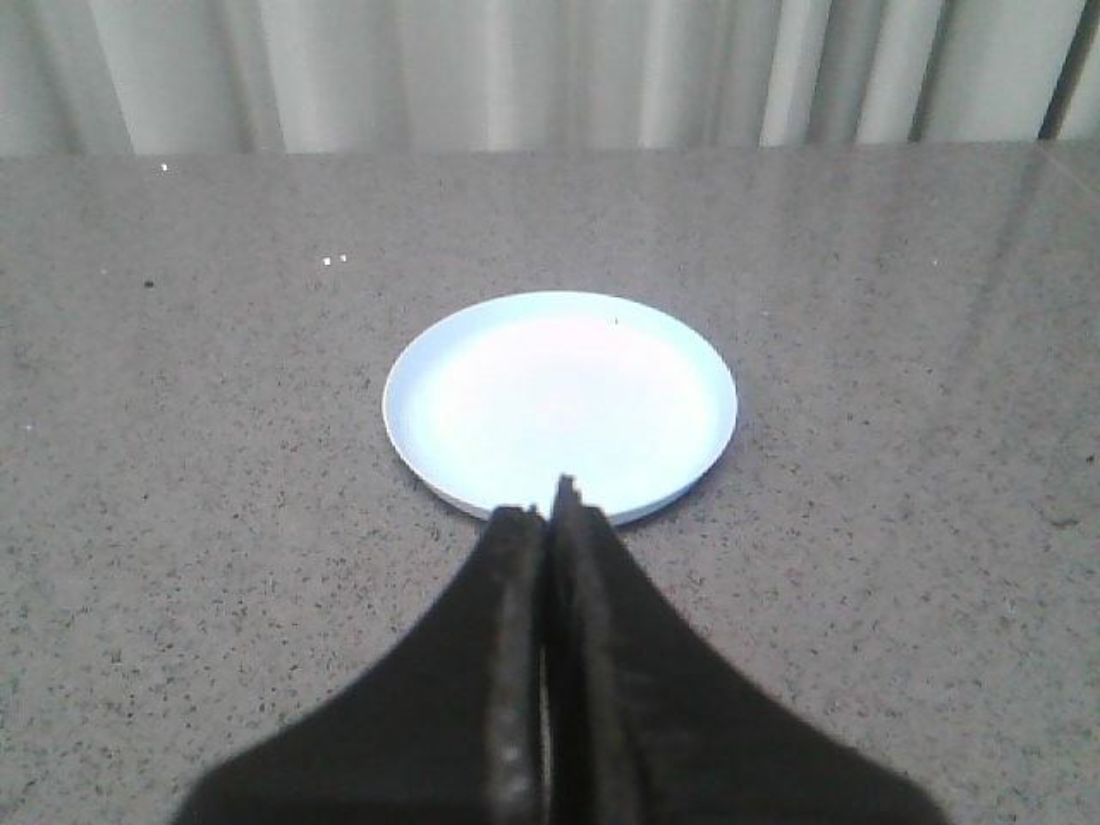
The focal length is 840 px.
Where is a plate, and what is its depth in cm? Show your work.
Location: (533, 387)
Edges: (383, 397), (735, 415)
Apparent size = sqrt((735 - 383)**2 + (415 - 397)**2) = 352 px
Physical size ~ 18.2 cm
Depth = focal length * physical size / apparent size = 840 * 18.2 / 352 = 43.4 cm
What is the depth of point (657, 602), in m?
0.092
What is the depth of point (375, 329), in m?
0.521
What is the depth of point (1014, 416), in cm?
44.9
